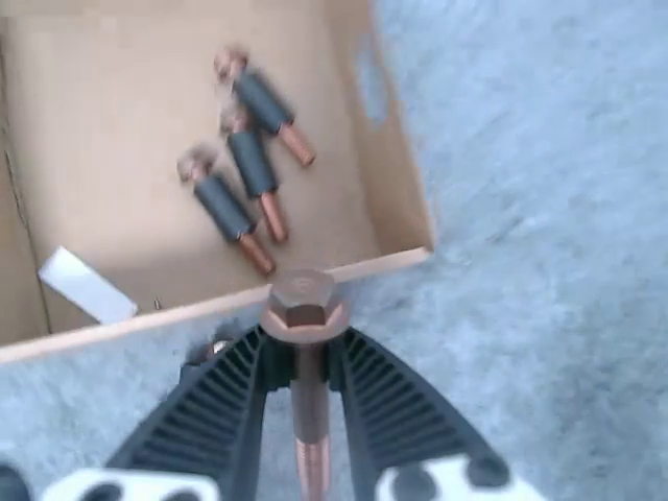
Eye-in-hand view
In the real scene, the spot at pixel (x=351, y=374) and the copper bolt at (x=304, y=314) are separated by 0.7 inches, point to point.
Measured from the camera, the closer of the spot at pixel (x=351, y=374) and the spot at pixel (x=335, y=197) is the spot at pixel (x=351, y=374).
From the viewpoint of this photo, the spot at pixel (x=160, y=154) is 10.3 inches away.
The copper bolt at (x=304, y=314) sits 4.4 inches from the camera.
From the viewpoint of this photo, the spot at pixel (x=375, y=358) is 4.2 inches away.
The z-distance from the camera to the spot at pixel (x=416, y=410) is 3.6 inches.
